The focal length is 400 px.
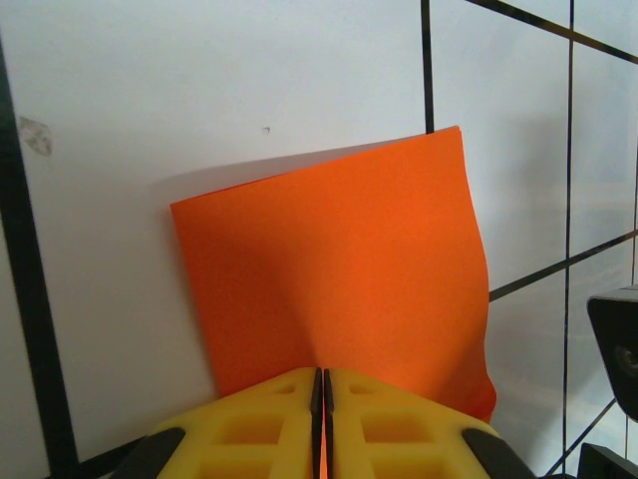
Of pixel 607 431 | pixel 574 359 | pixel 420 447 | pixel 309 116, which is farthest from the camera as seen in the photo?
pixel 607 431

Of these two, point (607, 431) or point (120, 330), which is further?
point (607, 431)

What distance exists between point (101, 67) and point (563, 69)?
0.18 metres

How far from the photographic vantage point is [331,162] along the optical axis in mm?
94

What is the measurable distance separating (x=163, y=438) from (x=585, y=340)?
21.8cm

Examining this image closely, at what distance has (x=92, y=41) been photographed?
0.06 meters

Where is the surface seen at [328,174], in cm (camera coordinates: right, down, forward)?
(0.3, -1.6, 9.3)

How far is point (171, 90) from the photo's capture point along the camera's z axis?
0.07 m

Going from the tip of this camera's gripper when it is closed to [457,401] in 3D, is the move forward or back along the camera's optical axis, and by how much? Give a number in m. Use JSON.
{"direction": "forward", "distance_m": 0.040}

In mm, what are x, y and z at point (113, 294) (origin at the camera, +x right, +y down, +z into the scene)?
(-35, 9, 68)

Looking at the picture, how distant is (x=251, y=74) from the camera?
0.08 m

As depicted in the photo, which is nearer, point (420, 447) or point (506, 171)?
point (420, 447)

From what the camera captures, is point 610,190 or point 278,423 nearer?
point 278,423

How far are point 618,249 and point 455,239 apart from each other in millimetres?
164

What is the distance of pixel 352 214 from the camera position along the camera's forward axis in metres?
0.10

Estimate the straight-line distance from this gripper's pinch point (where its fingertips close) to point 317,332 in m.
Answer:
0.01

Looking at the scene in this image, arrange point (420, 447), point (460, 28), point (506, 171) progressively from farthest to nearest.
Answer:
point (506, 171)
point (460, 28)
point (420, 447)

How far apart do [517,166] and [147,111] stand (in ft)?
0.43

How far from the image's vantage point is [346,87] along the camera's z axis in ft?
0.31

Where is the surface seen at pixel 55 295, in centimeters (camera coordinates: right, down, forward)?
(-4.2, 0.9, 6.3)

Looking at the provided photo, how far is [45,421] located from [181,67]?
2.54 inches

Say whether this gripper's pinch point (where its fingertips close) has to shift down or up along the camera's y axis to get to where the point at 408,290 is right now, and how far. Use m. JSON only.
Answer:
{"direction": "up", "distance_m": 0.020}

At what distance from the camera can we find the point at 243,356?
8.3 cm

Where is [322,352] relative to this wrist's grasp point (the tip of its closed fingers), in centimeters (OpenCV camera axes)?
(0.0, -0.7, 0.3)

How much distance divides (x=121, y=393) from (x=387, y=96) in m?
0.09

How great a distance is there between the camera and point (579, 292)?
0.638 ft

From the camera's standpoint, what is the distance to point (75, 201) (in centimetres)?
6.3
